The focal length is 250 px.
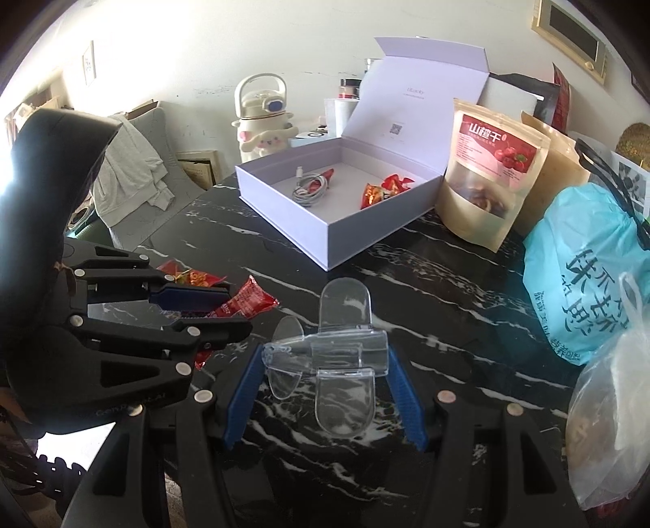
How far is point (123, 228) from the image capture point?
0.65 metres

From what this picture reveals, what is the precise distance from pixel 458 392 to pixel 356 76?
0.69 metres

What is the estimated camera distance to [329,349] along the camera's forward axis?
4.31 inches

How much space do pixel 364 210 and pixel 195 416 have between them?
21.9cm

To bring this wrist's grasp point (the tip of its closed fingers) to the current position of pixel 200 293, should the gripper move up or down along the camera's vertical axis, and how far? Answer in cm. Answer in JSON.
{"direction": "up", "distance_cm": 2.8}

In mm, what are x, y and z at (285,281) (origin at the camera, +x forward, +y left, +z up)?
(248, 38, 0)

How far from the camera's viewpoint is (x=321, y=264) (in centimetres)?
25.8

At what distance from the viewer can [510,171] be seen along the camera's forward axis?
0.21 m

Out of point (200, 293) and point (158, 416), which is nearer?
point (158, 416)

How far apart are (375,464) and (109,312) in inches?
12.52

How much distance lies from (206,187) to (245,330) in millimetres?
1012

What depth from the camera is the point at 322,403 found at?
106 millimetres

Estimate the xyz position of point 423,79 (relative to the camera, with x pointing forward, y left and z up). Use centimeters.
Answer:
(29.4, -16.8, 34.0)

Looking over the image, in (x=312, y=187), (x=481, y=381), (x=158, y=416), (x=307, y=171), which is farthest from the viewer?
(x=307, y=171)

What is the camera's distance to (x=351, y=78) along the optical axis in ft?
1.59

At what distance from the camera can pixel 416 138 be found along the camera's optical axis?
319mm

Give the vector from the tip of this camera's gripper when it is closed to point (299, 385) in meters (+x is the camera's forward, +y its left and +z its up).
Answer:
(0.048, 0.019, -0.042)

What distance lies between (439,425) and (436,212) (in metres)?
0.33

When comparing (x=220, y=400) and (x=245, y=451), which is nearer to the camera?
(x=220, y=400)

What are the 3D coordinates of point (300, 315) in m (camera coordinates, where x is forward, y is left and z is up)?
(0.221, 0.021, -0.031)

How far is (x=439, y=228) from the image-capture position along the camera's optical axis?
1.012 ft

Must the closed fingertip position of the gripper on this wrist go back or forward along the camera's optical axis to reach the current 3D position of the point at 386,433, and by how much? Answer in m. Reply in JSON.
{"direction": "forward", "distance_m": 0.021}

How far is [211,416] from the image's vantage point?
0.225 feet

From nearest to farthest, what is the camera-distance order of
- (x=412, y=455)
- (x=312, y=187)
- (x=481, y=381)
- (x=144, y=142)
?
(x=412, y=455)
(x=481, y=381)
(x=312, y=187)
(x=144, y=142)

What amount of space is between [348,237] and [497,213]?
19.4cm

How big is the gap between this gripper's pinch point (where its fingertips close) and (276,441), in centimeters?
8.6

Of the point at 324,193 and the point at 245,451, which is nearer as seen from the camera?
the point at 245,451
